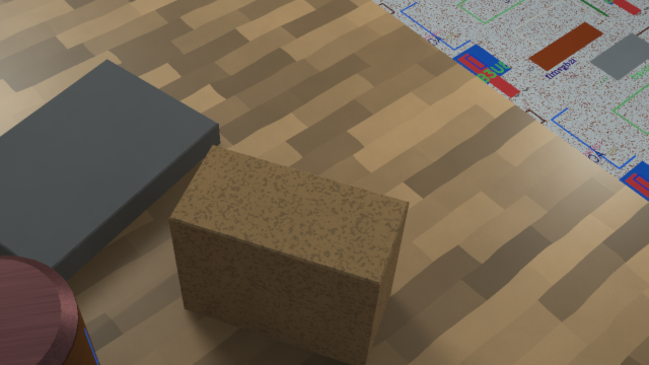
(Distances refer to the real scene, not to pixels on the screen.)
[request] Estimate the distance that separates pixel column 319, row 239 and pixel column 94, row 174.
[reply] 15.1 centimetres.
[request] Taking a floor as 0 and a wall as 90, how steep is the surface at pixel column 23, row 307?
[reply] 0°.
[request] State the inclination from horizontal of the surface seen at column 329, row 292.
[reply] 90°.
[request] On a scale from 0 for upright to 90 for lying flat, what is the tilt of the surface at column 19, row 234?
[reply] 90°.
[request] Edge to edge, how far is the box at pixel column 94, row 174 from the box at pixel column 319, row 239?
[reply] 4.4 centimetres.
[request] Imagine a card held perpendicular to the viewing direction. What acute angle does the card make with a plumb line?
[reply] 50°.
